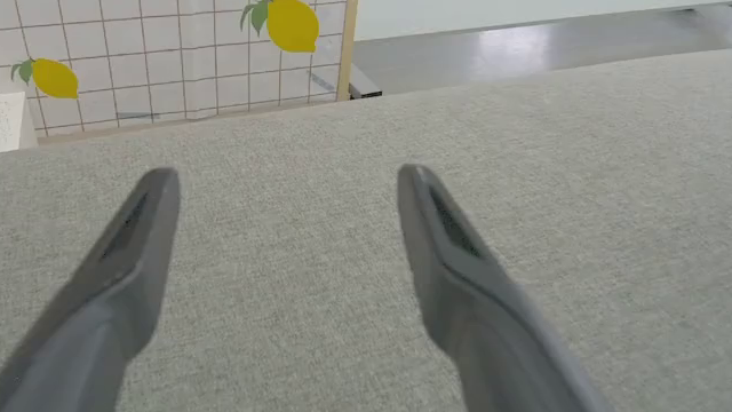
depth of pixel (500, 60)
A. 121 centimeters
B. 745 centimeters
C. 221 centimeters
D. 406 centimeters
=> A
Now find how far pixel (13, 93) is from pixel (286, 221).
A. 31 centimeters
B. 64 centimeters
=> B
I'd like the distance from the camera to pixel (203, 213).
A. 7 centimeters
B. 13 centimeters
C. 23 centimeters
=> C
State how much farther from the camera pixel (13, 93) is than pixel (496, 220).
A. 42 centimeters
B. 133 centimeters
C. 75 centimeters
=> A
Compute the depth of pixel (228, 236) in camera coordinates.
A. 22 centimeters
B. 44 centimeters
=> A
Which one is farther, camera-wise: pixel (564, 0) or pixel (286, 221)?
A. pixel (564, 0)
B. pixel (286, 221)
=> A
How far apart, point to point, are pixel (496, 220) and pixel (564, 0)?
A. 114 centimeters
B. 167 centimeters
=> A
